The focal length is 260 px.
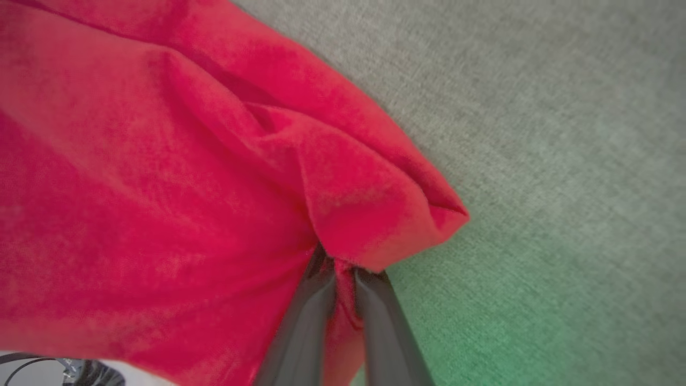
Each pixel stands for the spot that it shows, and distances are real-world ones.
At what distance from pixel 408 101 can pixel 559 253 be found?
0.065 m

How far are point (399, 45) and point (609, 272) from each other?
0.093 meters

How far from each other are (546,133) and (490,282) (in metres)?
0.048

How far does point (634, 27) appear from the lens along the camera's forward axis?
7.1 centimetres

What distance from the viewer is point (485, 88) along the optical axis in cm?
7.9

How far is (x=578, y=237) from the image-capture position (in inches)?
3.01

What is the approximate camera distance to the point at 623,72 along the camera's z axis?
7.2 cm

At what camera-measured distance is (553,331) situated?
8.0cm

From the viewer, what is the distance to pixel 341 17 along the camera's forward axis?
0.086 metres

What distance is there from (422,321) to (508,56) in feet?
0.290

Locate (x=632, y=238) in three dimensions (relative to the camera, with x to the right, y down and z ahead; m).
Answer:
(0.084, 0.013, 0.074)

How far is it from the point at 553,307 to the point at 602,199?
3.5 centimetres

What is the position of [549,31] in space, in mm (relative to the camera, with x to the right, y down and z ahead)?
(61, -47, 75)

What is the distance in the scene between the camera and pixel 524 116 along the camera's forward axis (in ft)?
0.253

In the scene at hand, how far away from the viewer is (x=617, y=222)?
2.92 inches

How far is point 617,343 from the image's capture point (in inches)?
3.01

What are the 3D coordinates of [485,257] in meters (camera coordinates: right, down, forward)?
(0.044, 0.020, 0.082)

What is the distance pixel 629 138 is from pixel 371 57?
0.260ft
